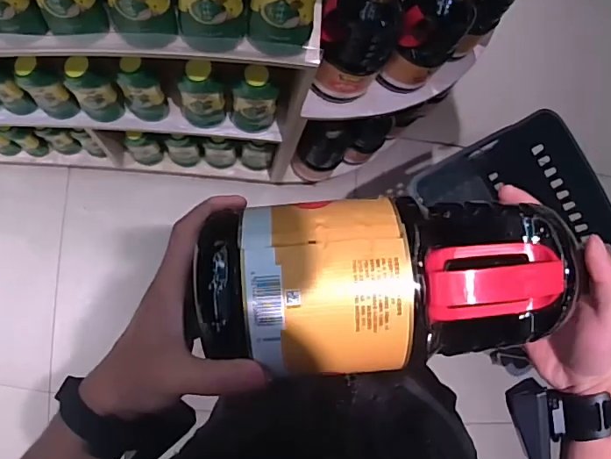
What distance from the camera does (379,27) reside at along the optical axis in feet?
2.261

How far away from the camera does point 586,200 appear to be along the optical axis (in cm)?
112.0

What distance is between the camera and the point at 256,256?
0.308 metres

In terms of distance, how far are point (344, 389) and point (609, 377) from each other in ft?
0.719

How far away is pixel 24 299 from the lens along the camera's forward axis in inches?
53.39

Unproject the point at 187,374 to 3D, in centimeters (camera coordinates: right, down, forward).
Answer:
(-7.0, 8.8, 31.7)

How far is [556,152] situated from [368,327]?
3.358ft

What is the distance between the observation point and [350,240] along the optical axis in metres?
0.310

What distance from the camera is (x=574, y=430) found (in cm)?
37.3

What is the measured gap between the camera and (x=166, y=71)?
84.2cm

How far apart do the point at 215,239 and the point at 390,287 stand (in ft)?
0.345

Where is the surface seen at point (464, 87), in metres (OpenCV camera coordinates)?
(0.498, -0.437, 1.591)

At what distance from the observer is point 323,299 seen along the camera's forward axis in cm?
30.3

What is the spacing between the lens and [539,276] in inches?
12.74

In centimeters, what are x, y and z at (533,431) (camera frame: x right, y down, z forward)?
(19.2, 15.9, 39.6)
